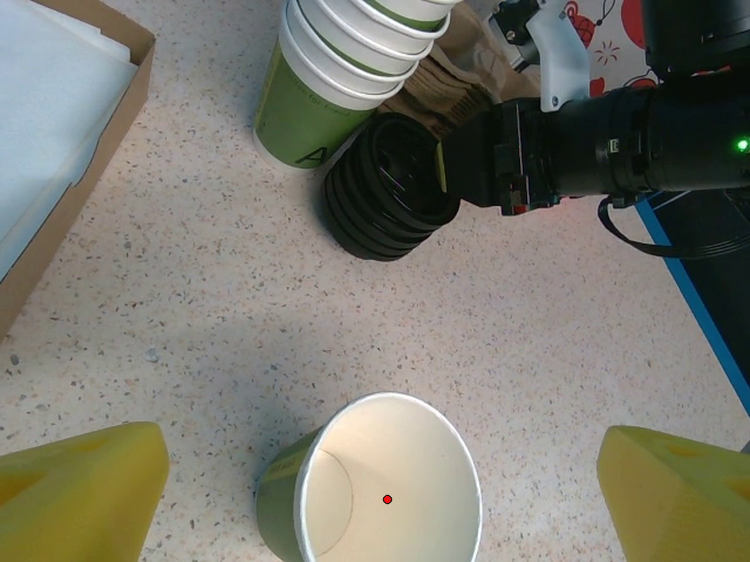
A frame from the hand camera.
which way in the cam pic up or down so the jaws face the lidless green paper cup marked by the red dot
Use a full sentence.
Go down to aim at the lidless green paper cup marked by the red dot.
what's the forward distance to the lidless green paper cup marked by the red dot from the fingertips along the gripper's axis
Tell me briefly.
10.4 cm along the approach axis.
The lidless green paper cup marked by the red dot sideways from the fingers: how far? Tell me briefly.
0.4 cm right or so.
